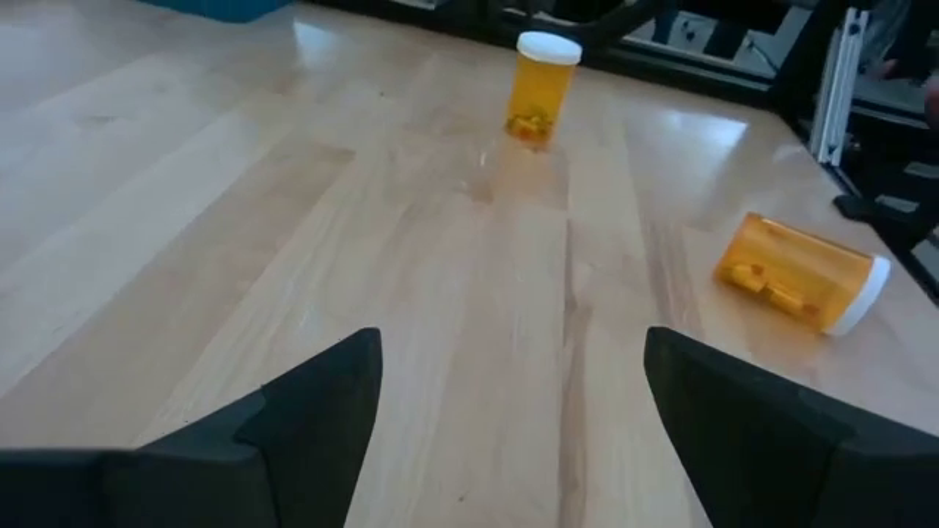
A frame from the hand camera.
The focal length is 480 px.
jaw tip to the white cap at <543, 46> distance:
27 cm
